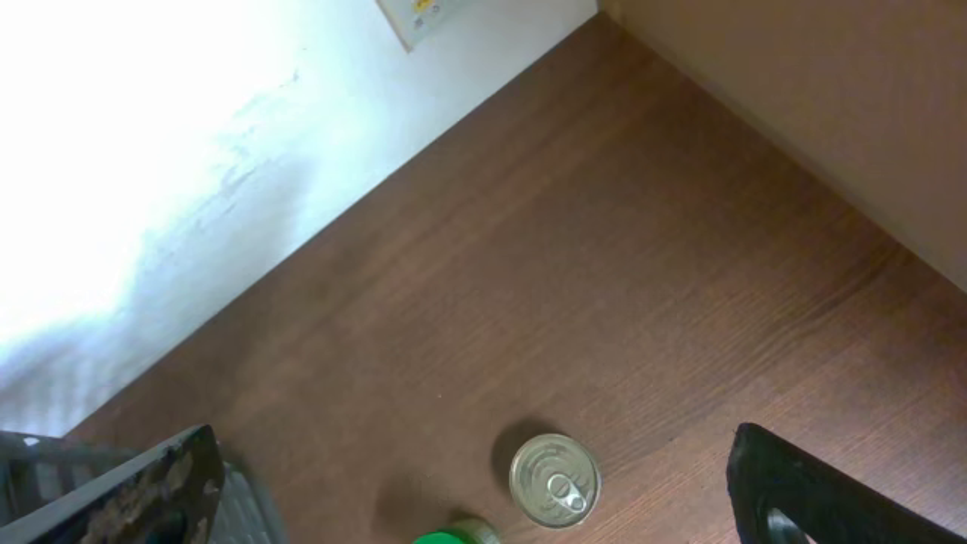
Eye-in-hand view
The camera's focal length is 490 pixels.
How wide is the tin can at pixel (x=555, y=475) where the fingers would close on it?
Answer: Around 7.5cm.
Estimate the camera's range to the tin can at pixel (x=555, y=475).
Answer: Around 41.2cm.
